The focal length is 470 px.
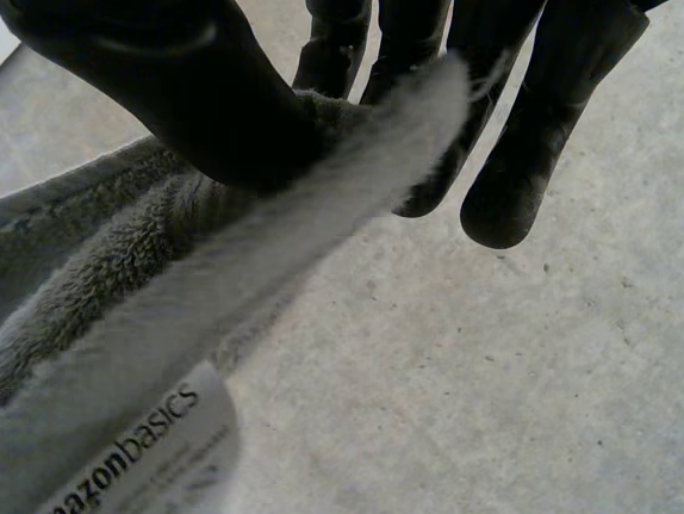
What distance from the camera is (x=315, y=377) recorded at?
2.337 feet

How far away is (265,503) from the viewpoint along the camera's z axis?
70.6cm

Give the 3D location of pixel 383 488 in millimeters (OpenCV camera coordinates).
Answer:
(60, 334, 679)

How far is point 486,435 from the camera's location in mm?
661

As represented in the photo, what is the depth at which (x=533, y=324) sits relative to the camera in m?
0.67

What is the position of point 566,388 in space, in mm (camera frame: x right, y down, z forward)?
(314, 183, 650)

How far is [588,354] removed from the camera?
64.9 centimetres

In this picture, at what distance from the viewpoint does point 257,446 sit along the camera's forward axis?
717 millimetres

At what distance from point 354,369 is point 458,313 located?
0.572 feet

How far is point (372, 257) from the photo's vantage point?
716mm

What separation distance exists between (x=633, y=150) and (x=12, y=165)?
40.78 inches

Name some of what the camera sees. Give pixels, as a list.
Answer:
- white label [128,464]

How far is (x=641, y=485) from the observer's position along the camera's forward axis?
621mm

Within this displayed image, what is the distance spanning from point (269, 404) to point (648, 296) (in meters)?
0.57

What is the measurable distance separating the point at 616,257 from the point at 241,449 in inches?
24.32
